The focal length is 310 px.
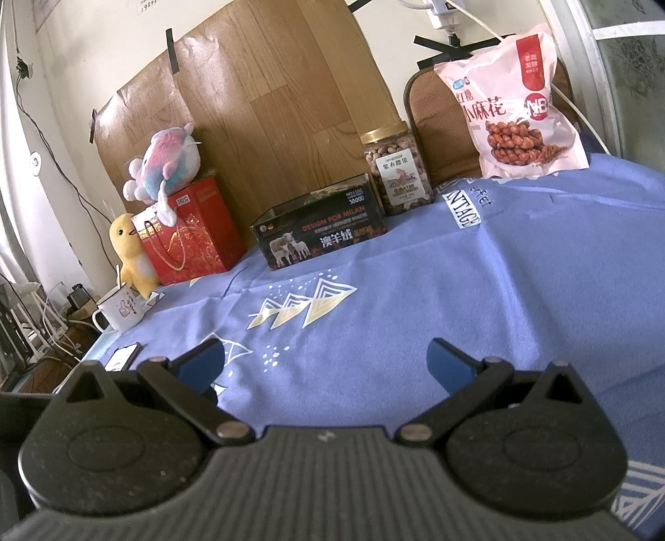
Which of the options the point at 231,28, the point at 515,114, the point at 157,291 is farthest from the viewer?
the point at 157,291

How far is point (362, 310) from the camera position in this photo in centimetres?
30.6

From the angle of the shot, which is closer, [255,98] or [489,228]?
[489,228]

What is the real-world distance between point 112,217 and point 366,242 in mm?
787

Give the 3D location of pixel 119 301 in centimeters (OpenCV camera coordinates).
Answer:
(-42.3, 6.8, 53.6)

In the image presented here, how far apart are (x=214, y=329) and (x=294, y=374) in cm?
17.8

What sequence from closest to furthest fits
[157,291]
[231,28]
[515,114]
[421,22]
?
[515,114] < [421,22] < [231,28] < [157,291]

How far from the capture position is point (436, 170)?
55.7 centimetres

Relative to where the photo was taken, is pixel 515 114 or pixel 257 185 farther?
pixel 257 185

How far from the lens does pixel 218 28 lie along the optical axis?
1.570 ft

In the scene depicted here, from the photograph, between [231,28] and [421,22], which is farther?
[231,28]

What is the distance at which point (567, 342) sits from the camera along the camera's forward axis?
0.163m

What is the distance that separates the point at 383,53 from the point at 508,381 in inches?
23.77

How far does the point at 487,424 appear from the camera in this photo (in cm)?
5.1

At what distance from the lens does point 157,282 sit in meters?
0.694

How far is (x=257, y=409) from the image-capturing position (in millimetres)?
239

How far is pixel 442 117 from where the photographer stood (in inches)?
19.75

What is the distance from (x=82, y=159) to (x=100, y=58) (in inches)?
12.51

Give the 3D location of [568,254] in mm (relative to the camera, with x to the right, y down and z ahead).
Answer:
(230, -13, 226)

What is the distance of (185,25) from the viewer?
1.586 feet

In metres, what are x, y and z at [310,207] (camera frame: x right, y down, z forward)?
(-0.021, -0.091, 0.459)

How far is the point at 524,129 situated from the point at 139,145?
0.834 metres

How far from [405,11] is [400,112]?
21.8cm
